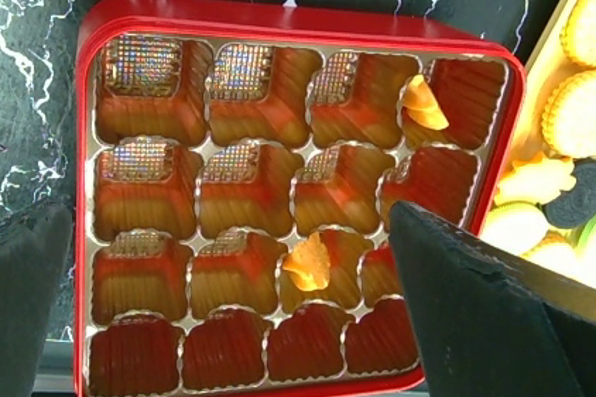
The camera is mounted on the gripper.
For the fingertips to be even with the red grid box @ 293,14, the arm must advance 11.1 cm.
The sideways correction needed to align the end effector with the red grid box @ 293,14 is 2.4 cm right.
